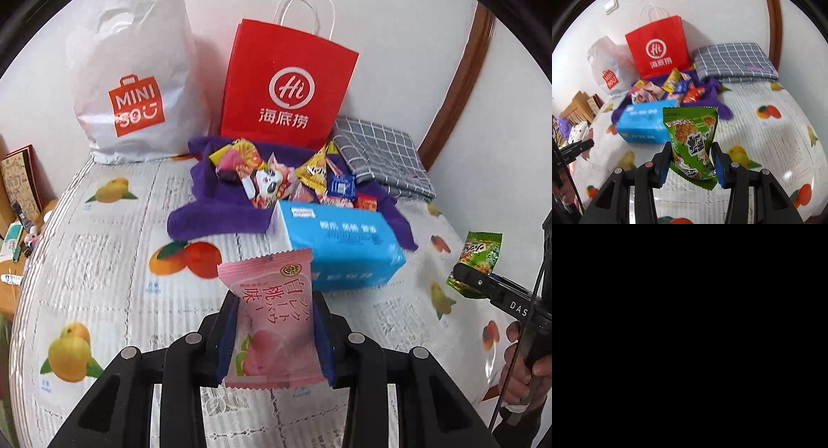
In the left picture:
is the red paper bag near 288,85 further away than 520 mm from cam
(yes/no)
No.
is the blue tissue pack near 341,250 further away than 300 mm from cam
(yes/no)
No.
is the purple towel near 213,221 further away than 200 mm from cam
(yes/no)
Yes.
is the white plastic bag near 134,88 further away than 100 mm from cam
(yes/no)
Yes.
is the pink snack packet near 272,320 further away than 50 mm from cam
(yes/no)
Yes.
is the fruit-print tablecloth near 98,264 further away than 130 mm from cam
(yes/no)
Yes.
